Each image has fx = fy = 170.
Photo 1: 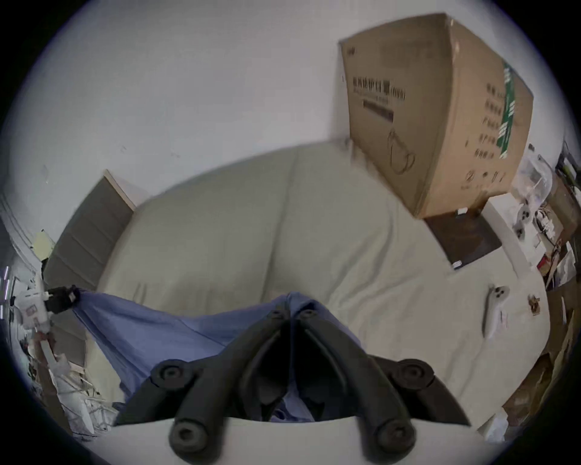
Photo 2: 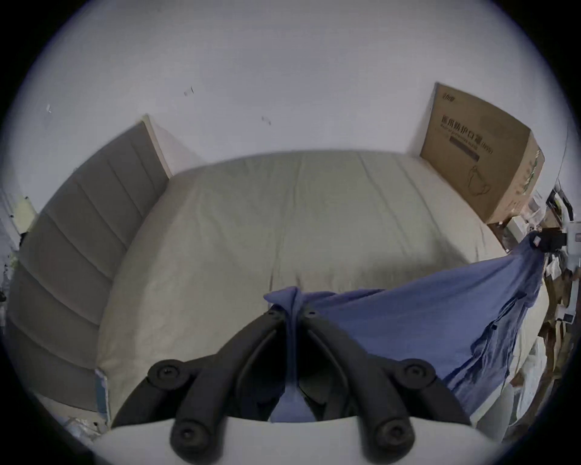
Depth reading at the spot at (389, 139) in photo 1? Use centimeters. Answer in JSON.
{"estimate_cm": 41.6}
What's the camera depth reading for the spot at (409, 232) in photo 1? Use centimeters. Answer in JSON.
{"estimate_cm": 36.5}
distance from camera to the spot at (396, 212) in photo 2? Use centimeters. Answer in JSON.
{"estimate_cm": 47.4}
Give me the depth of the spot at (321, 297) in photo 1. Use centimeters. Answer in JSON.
{"estimate_cm": 32.3}
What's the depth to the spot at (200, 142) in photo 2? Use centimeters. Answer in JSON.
{"estimate_cm": 70.6}
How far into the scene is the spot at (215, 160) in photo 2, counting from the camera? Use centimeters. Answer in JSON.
{"estimate_cm": 79.4}
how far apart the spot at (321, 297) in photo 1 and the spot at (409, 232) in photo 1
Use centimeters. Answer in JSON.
{"estimate_cm": 27.3}
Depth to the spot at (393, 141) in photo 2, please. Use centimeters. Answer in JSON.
{"estimate_cm": 76.7}
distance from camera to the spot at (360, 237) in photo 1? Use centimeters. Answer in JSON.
{"estimate_cm": 38.9}
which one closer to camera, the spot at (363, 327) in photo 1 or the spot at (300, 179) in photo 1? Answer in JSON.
{"estimate": "spot at (363, 327) in photo 1"}
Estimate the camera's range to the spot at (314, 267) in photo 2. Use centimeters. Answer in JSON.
{"estimate_cm": 37.5}
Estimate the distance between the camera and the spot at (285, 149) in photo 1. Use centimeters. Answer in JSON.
{"estimate_cm": 78.8}
